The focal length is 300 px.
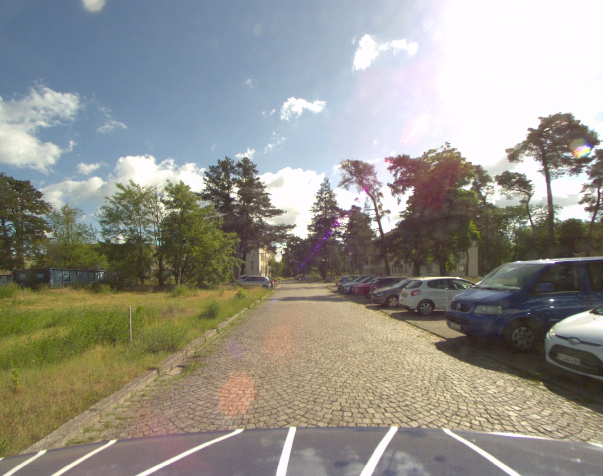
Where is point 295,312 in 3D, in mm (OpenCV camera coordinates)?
(-303, 3474, 13535)

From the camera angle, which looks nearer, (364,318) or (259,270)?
(364,318)

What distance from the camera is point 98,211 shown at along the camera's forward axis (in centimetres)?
2639

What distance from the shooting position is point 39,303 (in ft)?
50.3

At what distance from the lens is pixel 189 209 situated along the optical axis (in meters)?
27.8

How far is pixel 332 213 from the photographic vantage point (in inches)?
2821

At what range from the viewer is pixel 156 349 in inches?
233

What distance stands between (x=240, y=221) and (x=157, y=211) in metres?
25.6

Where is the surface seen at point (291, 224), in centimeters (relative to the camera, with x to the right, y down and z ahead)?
(-182, -204, 5118)

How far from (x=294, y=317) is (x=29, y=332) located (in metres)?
7.99

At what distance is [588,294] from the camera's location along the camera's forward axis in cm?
609

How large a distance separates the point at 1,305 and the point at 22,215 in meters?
48.2

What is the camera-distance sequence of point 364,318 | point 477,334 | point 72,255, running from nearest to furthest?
point 477,334 < point 364,318 < point 72,255

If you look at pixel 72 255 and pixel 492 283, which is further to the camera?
pixel 72 255

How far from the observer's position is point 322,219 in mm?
73090

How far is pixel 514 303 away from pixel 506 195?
192 feet

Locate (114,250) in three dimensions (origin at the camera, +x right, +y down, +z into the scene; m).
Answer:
(-17.07, 1.15, 26.86)

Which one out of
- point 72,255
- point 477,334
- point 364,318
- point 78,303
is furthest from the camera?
point 72,255

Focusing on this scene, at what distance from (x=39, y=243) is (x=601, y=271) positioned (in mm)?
63363

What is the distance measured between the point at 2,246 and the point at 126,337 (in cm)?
5607

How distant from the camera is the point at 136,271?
24.3 metres

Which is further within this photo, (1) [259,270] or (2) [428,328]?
(1) [259,270]

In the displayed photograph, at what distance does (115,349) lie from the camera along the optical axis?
552cm
